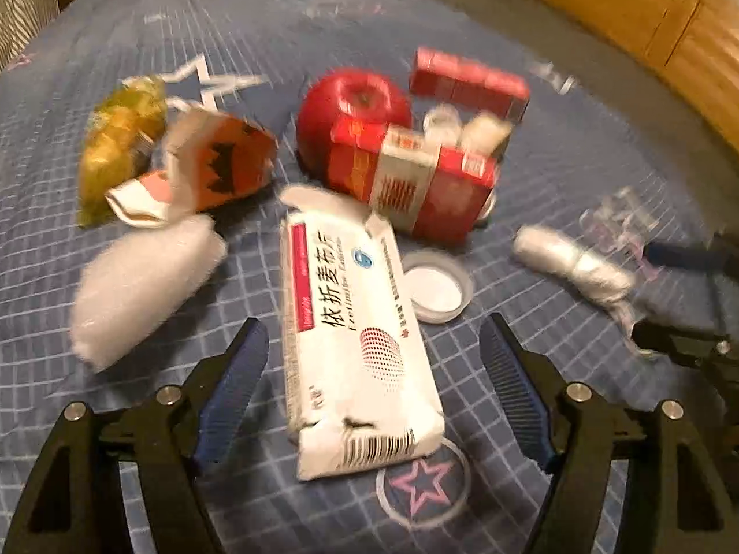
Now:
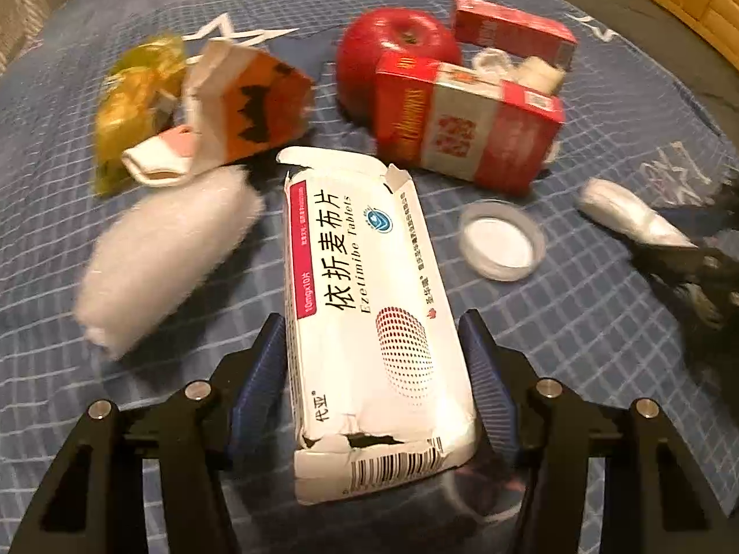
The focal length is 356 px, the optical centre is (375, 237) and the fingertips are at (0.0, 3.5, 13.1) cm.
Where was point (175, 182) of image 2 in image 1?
[153, 225]
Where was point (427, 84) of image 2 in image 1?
[374, 149]
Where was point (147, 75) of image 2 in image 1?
[129, 118]
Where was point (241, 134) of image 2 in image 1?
[210, 186]
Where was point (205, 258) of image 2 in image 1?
[179, 292]
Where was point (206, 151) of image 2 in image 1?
[181, 201]
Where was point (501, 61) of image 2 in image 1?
[450, 120]
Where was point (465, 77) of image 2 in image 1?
[408, 143]
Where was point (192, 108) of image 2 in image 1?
[171, 163]
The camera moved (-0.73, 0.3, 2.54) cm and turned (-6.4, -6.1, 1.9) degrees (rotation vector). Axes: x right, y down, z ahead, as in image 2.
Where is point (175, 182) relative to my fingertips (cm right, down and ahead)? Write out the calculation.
In image 1: (153, 225)
Lens distortion: too large to triangulate
Depth ≈ 11.8 cm
Right of the camera ≈ -7.6 cm
Down from the camera ≈ -2.1 cm
From the fingertips = (right, down, depth) − fingertips = (-7.6, -2.1, 11.8) − (0.0, 3.5, 13.1) = (-7.6, -5.6, -1.3) cm
Would closing now pinch that exact spot? no
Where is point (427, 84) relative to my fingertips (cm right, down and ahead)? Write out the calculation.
In image 1: (374, 149)
Lens distortion: too large to triangulate
Depth ≈ 14.8 cm
Right of the camera ≈ 2.3 cm
Down from the camera ≈ -6.9 cm
From the fingertips = (right, down, depth) − fingertips = (2.3, -6.9, 14.8) − (0.0, 3.5, 13.1) = (2.3, -10.4, 1.7) cm
Would closing now pinch that exact spot? no
